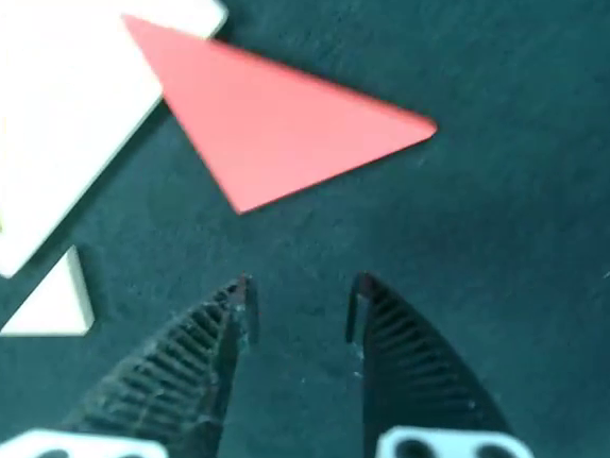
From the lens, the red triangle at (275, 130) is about 15.8 centimeters away.
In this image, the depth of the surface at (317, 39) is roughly 14.6 centimeters.
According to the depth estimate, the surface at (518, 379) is 20.6 centimeters from the camera.
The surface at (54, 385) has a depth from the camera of 20.1 centimeters.
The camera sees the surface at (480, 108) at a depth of 15.6 centimeters.
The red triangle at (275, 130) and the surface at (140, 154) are 4.6 centimeters apart.
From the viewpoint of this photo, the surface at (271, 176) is 16.4 centimeters away.
